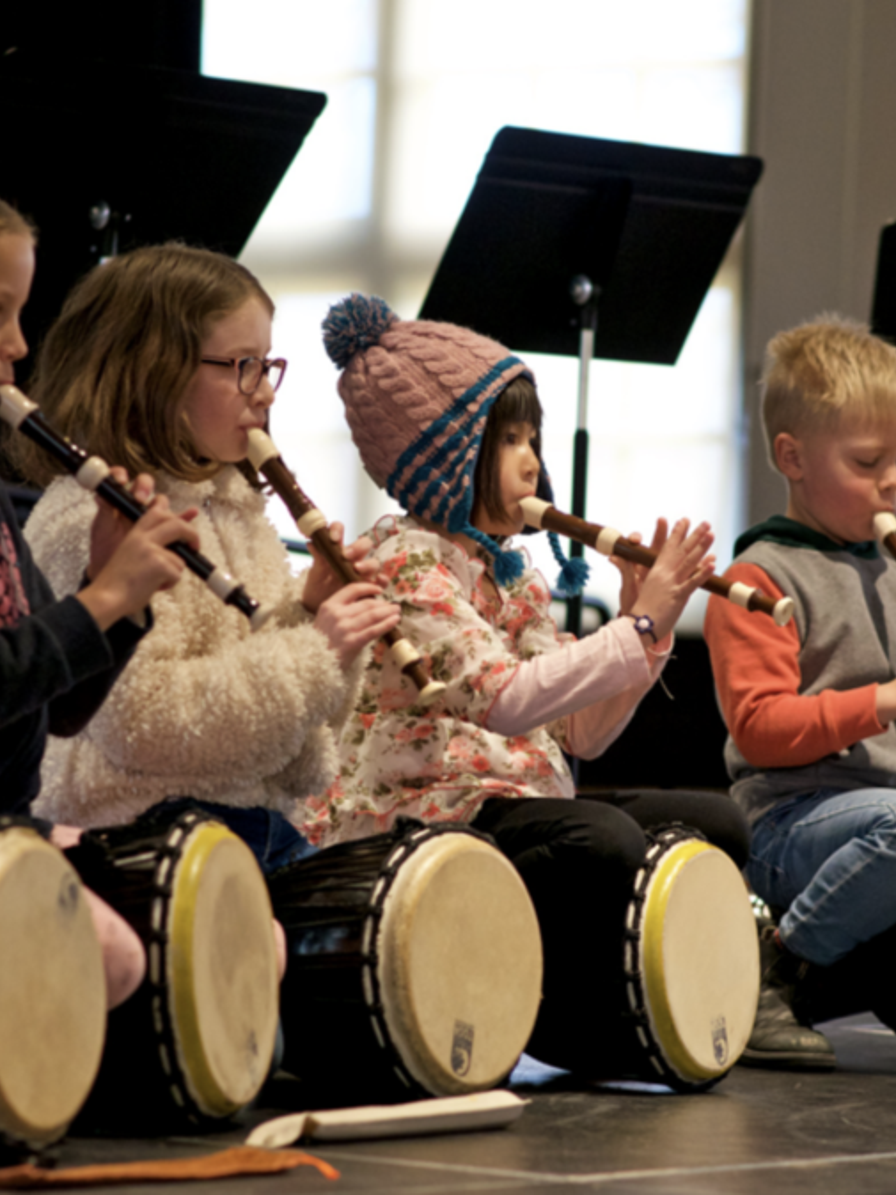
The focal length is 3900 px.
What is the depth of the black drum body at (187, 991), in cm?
409.4
